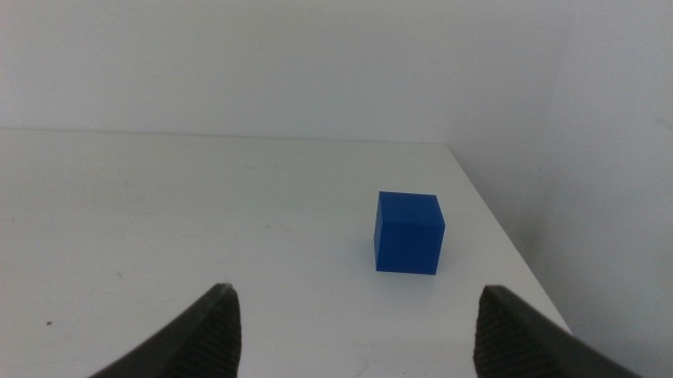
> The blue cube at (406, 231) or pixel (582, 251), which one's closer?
blue cube at (406, 231)
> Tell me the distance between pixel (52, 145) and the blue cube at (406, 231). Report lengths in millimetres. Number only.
459
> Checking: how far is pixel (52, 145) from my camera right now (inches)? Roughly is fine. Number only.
23
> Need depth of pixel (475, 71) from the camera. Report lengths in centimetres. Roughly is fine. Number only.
62
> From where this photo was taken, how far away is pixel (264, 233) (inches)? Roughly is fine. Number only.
17
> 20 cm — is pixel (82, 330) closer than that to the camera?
Nope.
